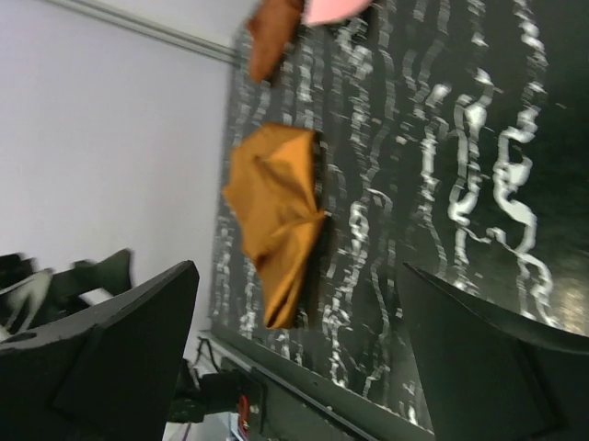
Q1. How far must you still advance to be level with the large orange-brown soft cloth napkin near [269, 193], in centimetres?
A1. About 32.0 cm

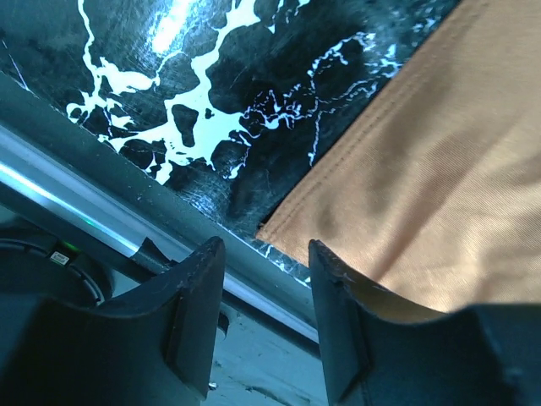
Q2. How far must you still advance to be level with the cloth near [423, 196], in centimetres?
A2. About 1.3 cm

